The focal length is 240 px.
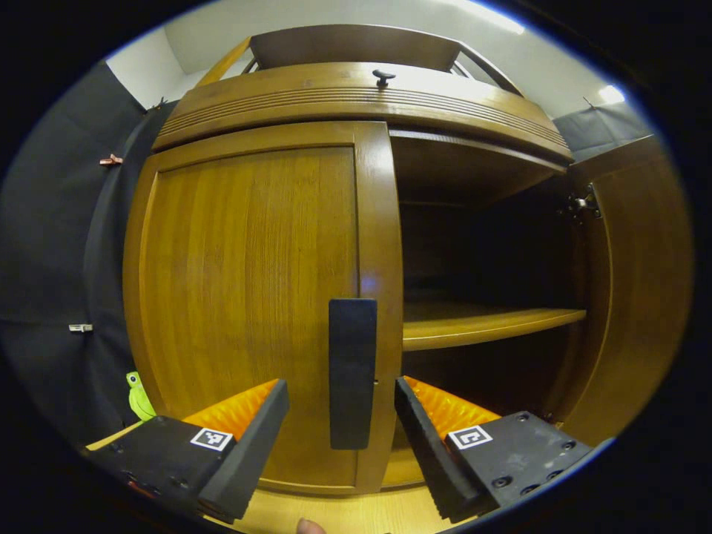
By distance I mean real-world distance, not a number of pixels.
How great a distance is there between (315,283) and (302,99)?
214 mm

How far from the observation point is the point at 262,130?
0.587 feet

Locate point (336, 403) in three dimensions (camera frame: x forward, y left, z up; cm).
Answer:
(14.1, 1.2, -10.9)

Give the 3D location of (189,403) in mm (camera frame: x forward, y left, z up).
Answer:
(164, 173, -166)

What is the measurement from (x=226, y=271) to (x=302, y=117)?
0.178 m

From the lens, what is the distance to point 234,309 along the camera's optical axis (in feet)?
0.572

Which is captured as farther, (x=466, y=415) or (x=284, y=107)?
(x=284, y=107)

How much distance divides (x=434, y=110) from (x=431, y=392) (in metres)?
0.279

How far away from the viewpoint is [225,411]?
8.6 centimetres

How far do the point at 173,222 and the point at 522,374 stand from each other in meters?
0.544

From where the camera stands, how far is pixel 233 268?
0.176m

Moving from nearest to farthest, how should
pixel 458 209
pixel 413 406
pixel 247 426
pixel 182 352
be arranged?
pixel 247 426
pixel 413 406
pixel 182 352
pixel 458 209

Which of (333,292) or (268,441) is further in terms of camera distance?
(333,292)

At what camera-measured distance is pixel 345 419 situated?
0.140 m

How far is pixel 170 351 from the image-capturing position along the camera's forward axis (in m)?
0.166

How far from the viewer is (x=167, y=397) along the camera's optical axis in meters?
0.159

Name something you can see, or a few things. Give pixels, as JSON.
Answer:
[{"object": "green frog toy", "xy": [139, 397]}]

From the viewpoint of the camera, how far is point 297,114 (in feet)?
0.591
